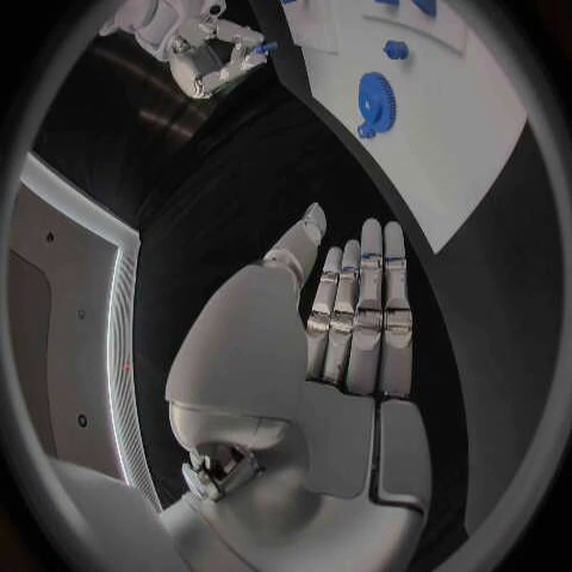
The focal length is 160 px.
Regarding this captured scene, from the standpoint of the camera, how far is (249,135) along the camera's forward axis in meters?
1.002

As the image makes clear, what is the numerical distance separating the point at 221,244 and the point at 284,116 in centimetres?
89.6

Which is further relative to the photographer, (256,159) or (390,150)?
(256,159)

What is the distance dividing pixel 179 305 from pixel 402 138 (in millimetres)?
1166

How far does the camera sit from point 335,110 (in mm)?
231

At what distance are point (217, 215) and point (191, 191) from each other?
457 mm

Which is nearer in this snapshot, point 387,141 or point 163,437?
point 387,141

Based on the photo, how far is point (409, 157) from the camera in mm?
129

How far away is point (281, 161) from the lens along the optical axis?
860 millimetres

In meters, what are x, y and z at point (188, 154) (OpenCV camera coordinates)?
(-0.820, -0.877, 1.014)

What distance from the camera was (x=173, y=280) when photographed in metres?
0.966

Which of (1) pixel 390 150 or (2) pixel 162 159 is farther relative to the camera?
(2) pixel 162 159

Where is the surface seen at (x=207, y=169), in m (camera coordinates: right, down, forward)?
(-0.642, -0.751, 1.073)

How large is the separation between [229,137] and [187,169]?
43.0 centimetres

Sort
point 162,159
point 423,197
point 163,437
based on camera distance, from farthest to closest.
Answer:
point 162,159, point 163,437, point 423,197

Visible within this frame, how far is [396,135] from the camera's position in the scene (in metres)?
0.131

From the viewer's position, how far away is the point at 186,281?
0.917 meters

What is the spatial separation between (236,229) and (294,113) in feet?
2.703

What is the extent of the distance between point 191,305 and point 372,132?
1025mm

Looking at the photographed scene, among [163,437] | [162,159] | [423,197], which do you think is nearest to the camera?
[423,197]

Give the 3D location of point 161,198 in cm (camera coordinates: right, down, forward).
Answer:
(-120.5, -67.1, 116.7)

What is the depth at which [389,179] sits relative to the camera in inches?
7.25

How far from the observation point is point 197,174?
111.3 cm
